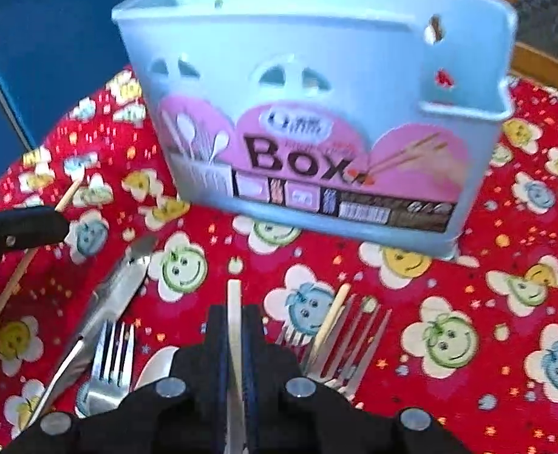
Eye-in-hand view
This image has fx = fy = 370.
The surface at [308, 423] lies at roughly 6.8cm from the camera.
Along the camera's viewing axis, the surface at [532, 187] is 24.4cm out.
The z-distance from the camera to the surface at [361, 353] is 17.3cm.
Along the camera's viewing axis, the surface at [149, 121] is 32.6cm out.
